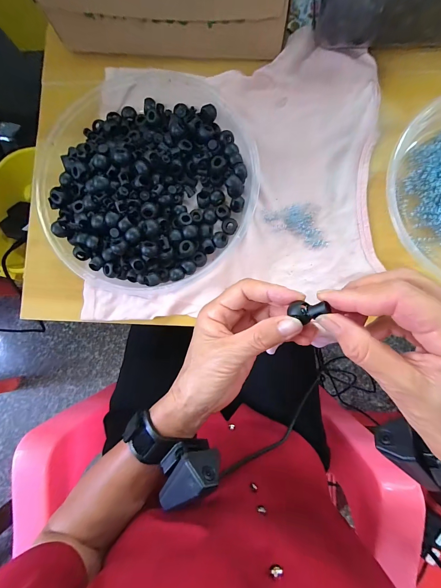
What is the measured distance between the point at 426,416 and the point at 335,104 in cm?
32.0

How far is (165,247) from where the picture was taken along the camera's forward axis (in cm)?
27.9

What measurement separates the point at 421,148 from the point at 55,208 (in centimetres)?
40.5

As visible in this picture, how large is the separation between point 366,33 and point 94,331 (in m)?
0.885

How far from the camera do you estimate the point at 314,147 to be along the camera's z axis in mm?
301

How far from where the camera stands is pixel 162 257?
0.934 ft

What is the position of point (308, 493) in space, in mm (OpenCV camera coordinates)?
(92, 209, 280)

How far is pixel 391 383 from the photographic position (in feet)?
0.514

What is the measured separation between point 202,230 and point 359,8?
26.1cm

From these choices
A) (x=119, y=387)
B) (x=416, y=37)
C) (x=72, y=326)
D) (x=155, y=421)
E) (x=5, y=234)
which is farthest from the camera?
(x=72, y=326)

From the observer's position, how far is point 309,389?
0.409 metres

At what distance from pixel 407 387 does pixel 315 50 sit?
0.368 meters

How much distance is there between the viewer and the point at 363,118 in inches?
11.59

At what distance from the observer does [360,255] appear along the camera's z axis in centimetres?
29.1

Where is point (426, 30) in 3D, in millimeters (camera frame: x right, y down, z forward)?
(206, -264, 268)

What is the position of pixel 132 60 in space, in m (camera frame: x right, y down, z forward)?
(-0.119, -0.317, 0.362)

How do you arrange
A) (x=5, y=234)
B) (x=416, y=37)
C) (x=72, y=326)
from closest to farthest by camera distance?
(x=416, y=37) < (x=5, y=234) < (x=72, y=326)

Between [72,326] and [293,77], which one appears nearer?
[293,77]

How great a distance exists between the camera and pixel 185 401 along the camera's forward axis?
0.721 feet

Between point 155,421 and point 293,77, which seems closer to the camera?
point 155,421

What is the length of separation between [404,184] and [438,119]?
0.072 metres

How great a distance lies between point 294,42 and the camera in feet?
1.008

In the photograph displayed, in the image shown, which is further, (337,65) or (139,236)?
(337,65)
